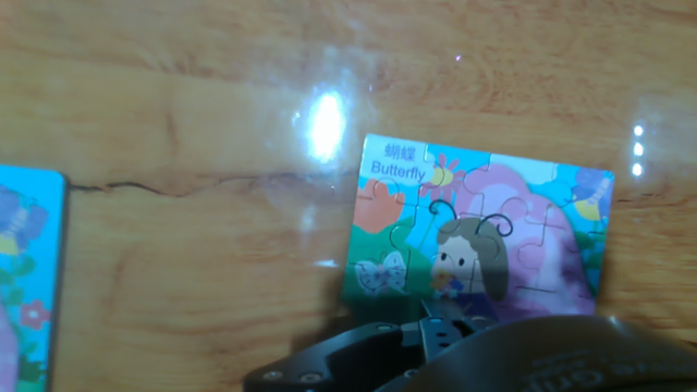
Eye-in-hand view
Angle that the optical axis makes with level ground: 88 deg
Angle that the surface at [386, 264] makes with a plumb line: 87 deg
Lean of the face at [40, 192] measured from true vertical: 89 deg
